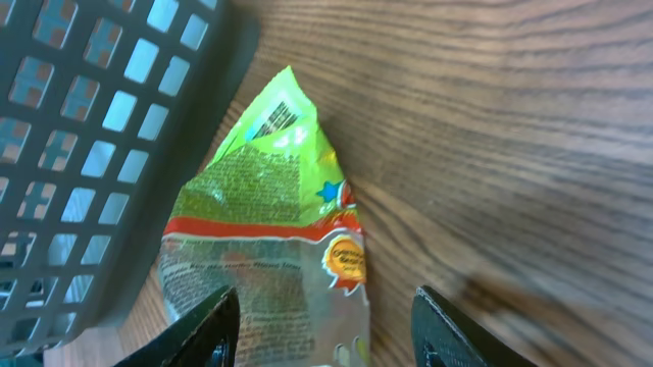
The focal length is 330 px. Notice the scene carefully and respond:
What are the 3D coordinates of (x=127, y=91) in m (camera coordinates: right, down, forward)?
(-0.126, -0.058, 0.211)

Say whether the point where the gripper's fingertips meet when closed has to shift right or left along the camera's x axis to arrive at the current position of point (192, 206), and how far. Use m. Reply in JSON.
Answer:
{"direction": "left", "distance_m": 0.057}

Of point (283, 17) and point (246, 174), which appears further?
point (283, 17)

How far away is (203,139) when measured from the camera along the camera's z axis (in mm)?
274

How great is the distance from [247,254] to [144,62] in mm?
157

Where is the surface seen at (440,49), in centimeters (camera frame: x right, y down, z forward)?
(5.6, -6.4, 15.8)

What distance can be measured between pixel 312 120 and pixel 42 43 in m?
0.156

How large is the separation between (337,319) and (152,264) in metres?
0.236

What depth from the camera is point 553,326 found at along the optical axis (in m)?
0.106

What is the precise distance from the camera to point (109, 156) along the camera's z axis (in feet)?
0.738

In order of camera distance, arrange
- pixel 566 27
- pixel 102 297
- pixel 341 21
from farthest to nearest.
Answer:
pixel 102 297 → pixel 341 21 → pixel 566 27

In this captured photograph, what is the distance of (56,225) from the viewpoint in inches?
8.69

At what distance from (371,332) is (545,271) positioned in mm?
74

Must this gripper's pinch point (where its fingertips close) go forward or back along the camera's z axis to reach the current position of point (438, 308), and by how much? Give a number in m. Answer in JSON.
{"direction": "back", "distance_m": 0.019}

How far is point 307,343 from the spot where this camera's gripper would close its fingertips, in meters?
0.036

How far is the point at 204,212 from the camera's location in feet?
0.471

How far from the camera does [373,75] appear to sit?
0.182 m

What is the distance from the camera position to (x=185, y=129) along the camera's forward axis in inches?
10.05

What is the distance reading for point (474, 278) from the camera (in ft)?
0.409

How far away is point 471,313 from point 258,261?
85 millimetres

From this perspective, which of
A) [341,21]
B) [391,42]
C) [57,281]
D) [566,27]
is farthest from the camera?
[57,281]

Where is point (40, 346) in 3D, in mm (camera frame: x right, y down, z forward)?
(-224, 130, 260)

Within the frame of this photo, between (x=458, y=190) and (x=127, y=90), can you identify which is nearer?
(x=458, y=190)

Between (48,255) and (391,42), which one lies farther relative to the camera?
(48,255)

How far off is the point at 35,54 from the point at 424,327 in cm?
22.7

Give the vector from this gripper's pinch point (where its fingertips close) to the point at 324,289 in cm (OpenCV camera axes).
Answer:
(0.1, 0.9, 4.0)

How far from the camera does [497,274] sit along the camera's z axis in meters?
0.120
